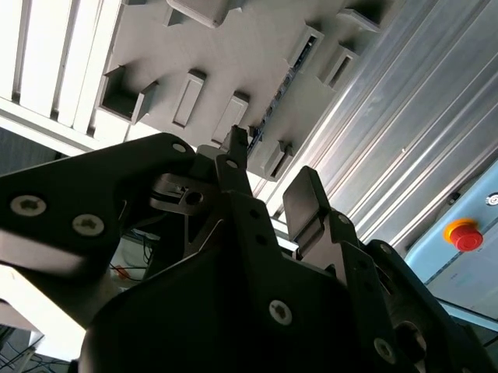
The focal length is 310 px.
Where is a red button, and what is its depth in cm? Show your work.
Location: (465, 237)
Edges: (457, 227), (475, 248)
Apparent span = sqrt((475 - 457)^2 + (248 - 227)^2) = 28 px
Actual span: about 2.9 cm
Depth = focal length * actual span / apparent span = 310 * 2.9 / 28 = 32.1 cm
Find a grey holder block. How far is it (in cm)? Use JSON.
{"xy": [128, 105], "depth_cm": 30.0}
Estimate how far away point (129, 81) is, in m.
0.30
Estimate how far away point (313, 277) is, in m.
0.09
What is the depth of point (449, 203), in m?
0.35
